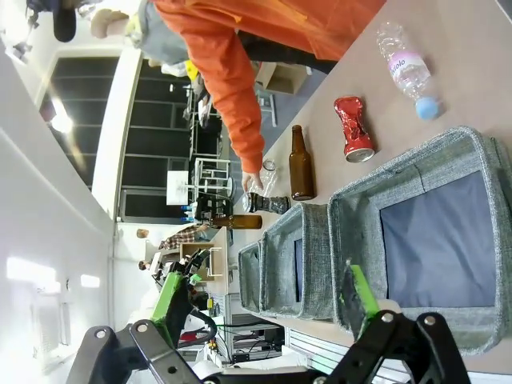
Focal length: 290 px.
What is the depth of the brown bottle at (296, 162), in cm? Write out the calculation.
Physical span ≈ 5.3 cm
Endpoints: (289, 163), (310, 161)
Span in pixels = √((310 - 289)² + (163 - 161)²) = 21 px
Distance = focal length · physical span / span in pixels = 290 · 5.3 / 21 = 73.2 cm
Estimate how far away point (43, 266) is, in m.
2.30
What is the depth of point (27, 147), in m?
2.01
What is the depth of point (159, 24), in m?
1.11
